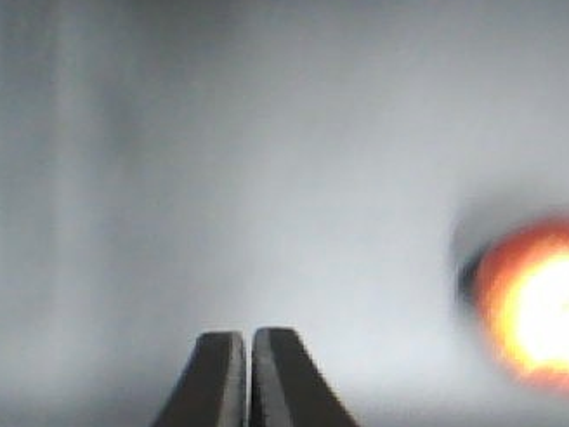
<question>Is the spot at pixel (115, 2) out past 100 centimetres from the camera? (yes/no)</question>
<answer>No</answer>
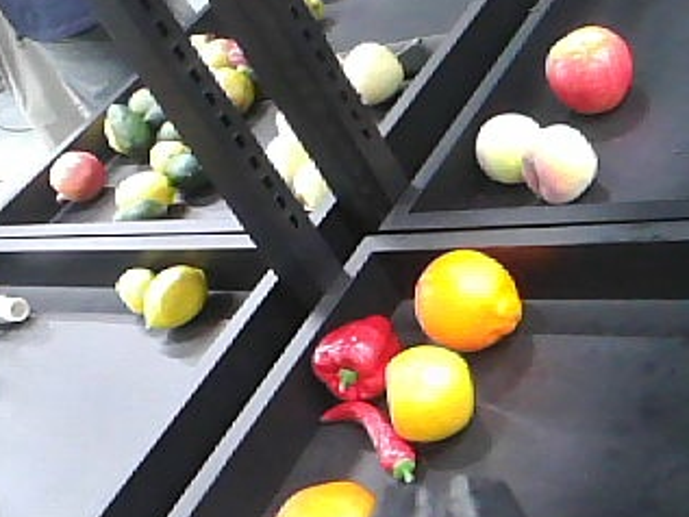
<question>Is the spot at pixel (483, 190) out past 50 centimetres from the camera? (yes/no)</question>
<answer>Yes</answer>
